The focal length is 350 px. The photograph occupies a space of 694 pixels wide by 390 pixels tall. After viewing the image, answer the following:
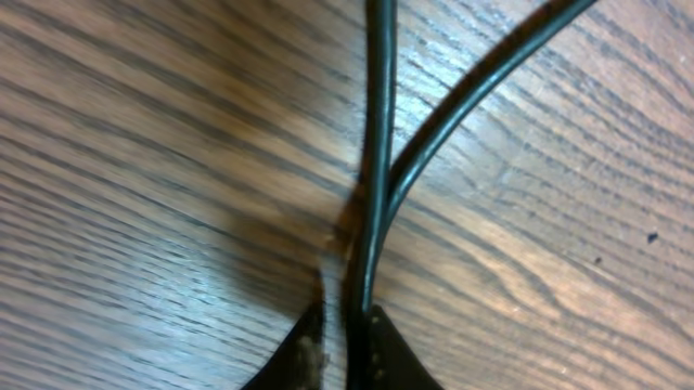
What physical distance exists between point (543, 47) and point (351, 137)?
1.85 inches

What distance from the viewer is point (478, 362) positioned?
0.11 m

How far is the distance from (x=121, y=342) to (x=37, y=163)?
0.163ft

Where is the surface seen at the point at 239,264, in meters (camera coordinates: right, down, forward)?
(-0.027, 0.017, 0.088)

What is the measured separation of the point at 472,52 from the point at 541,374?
10.3cm

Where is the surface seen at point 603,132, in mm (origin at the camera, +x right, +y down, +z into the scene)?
(63, -16, 86)

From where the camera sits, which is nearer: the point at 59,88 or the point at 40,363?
the point at 59,88

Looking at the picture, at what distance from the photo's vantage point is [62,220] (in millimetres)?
79

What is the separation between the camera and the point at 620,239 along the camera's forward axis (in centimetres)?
9.8

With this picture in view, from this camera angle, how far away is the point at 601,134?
8.6 centimetres

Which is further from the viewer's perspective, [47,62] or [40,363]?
[40,363]

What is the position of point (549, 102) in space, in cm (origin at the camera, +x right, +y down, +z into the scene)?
(4.7, -2.2, 8.2)

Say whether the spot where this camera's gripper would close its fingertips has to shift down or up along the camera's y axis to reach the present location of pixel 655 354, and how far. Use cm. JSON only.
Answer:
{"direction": "down", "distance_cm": 1.9}

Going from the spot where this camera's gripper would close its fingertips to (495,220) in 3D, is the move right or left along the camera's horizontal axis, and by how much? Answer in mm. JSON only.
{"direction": "right", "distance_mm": 39}

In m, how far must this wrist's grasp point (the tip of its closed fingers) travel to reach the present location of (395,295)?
0.01

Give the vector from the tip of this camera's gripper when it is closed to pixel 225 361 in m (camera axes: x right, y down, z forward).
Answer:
(-0.034, 0.013, 0.003)

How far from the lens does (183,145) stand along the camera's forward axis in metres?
0.08

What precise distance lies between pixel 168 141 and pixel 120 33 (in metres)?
0.02

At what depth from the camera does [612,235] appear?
0.319 ft

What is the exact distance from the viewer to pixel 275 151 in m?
0.08

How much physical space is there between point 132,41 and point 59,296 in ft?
0.21

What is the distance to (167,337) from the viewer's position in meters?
0.09

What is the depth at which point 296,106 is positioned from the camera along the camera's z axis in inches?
3.01

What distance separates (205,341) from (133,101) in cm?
6.4
